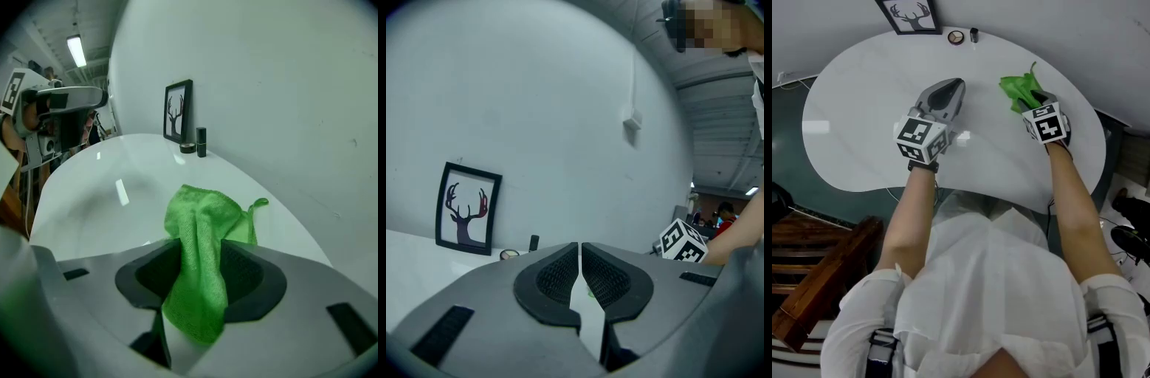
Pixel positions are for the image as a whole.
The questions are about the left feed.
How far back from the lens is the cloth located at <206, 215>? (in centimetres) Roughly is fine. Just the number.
11
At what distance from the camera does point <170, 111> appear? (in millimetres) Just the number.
366
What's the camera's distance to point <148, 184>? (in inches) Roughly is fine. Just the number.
9
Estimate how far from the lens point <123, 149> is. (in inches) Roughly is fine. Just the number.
16
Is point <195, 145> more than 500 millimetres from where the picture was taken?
No.
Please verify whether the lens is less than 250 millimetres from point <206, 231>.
Yes.
